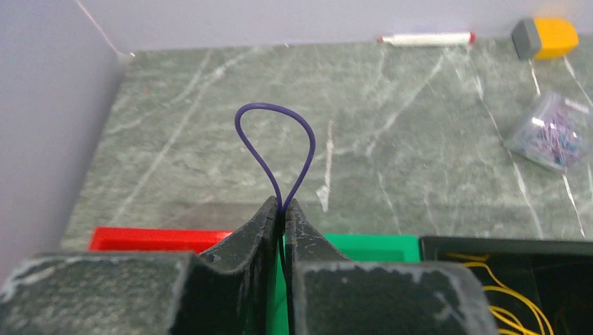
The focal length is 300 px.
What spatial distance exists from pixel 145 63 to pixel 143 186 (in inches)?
7.38

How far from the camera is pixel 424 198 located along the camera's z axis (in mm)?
290

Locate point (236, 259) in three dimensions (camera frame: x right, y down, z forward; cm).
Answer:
(-1.5, 2.3, 7.5)

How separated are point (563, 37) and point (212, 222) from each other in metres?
0.423

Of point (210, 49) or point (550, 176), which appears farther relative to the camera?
point (210, 49)

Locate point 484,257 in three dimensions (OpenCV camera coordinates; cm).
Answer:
(13.7, 6.4, 21.6)

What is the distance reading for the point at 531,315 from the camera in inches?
9.30

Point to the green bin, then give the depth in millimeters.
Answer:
(378, 246), 202 millimeters

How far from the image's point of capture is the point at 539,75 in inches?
13.02

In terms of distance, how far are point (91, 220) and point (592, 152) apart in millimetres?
514

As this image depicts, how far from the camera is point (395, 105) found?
337mm

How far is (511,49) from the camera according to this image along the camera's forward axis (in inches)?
13.72

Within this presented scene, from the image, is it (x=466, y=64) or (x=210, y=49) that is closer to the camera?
(x=466, y=64)

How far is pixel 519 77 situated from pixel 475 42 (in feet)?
0.214

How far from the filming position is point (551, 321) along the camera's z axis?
0.230 metres

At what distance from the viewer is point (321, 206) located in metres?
0.300

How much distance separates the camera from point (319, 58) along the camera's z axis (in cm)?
37.8

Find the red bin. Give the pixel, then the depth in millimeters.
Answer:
(154,239), 223 millimeters

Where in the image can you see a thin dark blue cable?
(276, 149)

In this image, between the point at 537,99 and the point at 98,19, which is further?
the point at 98,19
